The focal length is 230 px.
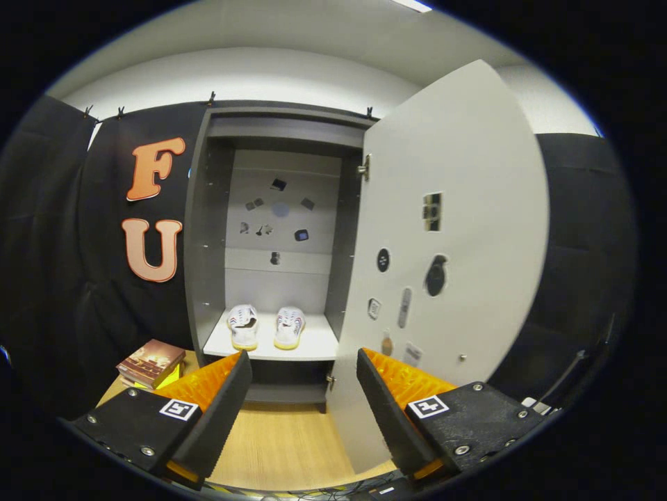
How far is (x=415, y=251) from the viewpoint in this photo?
11.14 inches

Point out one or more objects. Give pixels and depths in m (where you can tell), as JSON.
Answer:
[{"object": "small knob", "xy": [463, 358]}, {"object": "wooden floor", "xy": [279, 445]}, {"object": "grey shoe cabinet", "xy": [210, 229], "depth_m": 0.500}]

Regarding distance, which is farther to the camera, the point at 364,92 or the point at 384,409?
the point at 364,92

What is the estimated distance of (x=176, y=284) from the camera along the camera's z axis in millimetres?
744

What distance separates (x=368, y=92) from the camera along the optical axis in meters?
1.017

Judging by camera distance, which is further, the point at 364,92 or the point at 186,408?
the point at 364,92

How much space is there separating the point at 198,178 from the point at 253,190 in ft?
0.924

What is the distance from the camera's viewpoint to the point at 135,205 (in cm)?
63.7

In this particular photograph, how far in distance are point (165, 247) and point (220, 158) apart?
1.585 ft

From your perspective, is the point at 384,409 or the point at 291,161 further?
the point at 291,161

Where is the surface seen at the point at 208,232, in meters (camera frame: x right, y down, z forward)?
(-0.300, -0.052, 0.489)

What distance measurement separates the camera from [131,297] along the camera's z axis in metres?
0.683

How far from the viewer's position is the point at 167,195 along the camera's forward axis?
0.678 metres

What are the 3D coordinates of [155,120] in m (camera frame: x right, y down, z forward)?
(-0.740, -0.679, 0.596)

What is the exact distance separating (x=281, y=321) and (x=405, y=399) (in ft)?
1.796

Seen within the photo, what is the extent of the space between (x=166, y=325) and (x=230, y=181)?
2.494 feet

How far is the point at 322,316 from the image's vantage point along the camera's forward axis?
72.4 cm

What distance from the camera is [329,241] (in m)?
0.738
